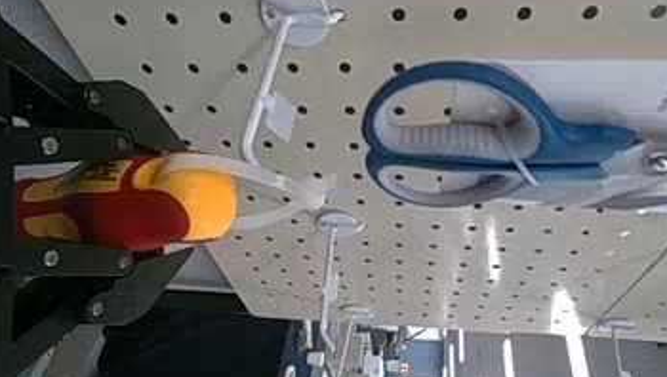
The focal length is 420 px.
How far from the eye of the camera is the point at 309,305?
1.559ft

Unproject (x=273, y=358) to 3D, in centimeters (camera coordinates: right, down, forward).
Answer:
(-22.9, 65.8, 157.6)

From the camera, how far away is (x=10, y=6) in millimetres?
268

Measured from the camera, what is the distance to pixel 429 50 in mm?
209

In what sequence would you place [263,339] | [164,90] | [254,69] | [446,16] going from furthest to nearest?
[263,339] > [164,90] > [254,69] > [446,16]

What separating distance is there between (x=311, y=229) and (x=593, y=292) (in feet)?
0.890

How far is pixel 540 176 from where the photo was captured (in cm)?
14.2

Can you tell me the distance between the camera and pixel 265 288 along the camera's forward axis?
456 millimetres

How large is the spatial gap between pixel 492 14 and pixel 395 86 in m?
0.099

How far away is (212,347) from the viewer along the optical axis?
158.2 cm

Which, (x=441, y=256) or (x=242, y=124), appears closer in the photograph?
(x=242, y=124)

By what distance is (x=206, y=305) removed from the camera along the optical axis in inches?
21.25

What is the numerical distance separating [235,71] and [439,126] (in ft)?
0.461

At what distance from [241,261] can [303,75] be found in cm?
23.7

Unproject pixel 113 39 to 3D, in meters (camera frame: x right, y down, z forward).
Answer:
(-0.119, -0.081, 0.236)

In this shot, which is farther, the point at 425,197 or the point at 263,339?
the point at 263,339

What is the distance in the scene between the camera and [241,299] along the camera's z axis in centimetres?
48.6
